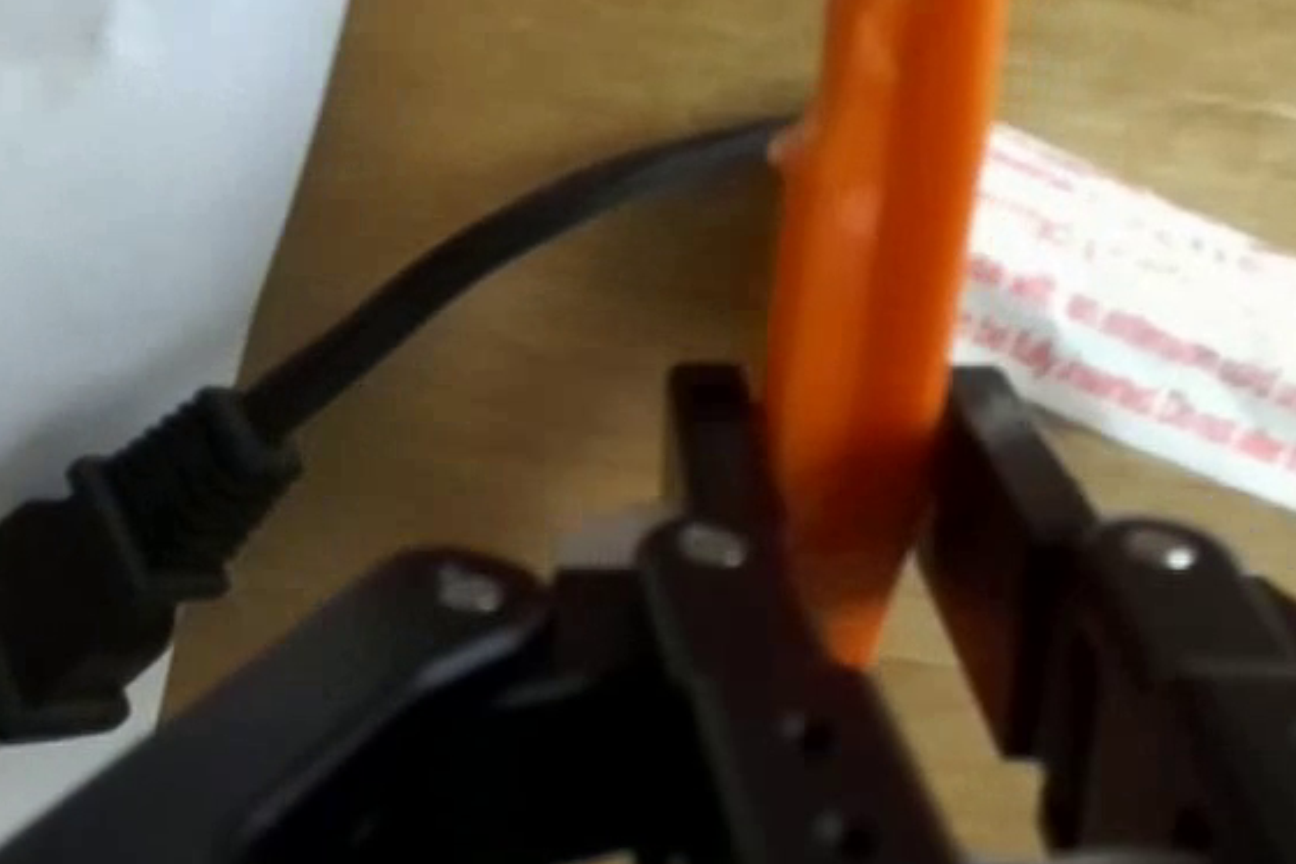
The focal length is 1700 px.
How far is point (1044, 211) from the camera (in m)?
0.172
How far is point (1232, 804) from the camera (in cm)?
9.3
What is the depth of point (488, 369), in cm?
20.1
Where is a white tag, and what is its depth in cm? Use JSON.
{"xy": [1213, 346], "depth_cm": 17.6}
